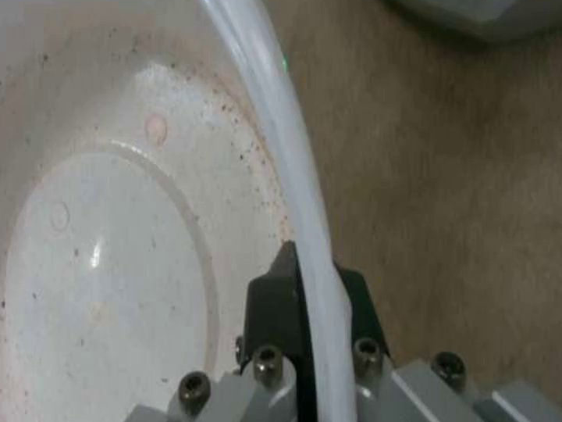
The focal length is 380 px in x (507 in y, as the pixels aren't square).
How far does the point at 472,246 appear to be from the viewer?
65.9 cm

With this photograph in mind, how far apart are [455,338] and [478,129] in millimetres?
273

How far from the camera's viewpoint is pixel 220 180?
0.570ft

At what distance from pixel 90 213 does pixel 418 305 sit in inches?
25.07

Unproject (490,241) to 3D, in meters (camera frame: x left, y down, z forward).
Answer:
(-0.351, 0.039, 0.646)

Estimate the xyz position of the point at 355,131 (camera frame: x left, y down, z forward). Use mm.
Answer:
(-147, -114, 757)

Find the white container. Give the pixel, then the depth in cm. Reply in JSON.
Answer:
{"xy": [49, 209], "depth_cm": 18.3}

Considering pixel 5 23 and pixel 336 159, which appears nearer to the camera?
pixel 5 23

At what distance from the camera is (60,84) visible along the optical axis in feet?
0.575

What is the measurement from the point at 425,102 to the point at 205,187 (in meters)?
0.615

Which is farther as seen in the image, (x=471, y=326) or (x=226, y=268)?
(x=471, y=326)

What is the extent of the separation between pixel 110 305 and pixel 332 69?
672 mm

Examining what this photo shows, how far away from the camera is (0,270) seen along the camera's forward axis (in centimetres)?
18.3

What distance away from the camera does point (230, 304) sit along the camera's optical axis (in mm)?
174

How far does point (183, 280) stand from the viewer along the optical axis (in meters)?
0.175

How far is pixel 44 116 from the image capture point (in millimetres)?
179

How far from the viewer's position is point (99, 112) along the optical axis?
0.179 metres
